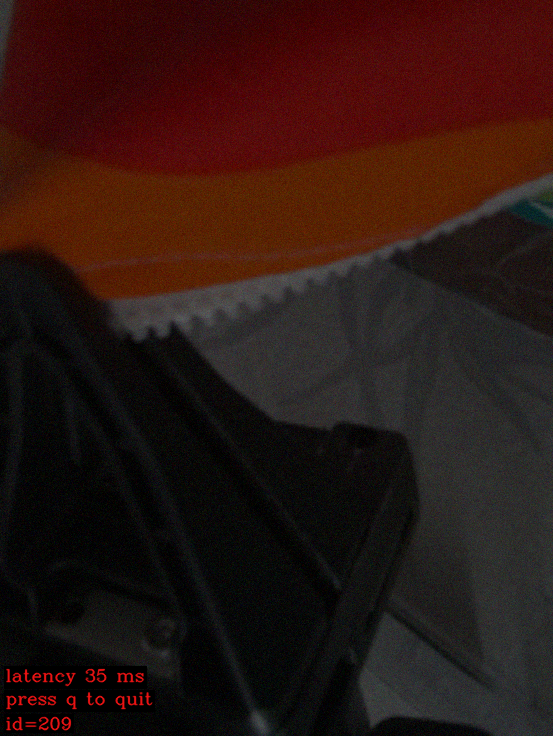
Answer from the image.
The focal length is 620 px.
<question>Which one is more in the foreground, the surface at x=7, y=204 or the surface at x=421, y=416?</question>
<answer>the surface at x=7, y=204</answer>
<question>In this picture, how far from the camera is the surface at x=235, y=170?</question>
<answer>approximately 77 mm</answer>
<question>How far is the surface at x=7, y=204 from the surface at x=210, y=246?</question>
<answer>approximately 30 mm</answer>
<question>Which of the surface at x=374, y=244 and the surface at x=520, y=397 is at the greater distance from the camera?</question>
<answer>the surface at x=520, y=397</answer>
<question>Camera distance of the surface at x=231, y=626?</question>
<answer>approximately 103 mm</answer>
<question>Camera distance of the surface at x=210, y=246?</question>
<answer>approximately 85 mm</answer>
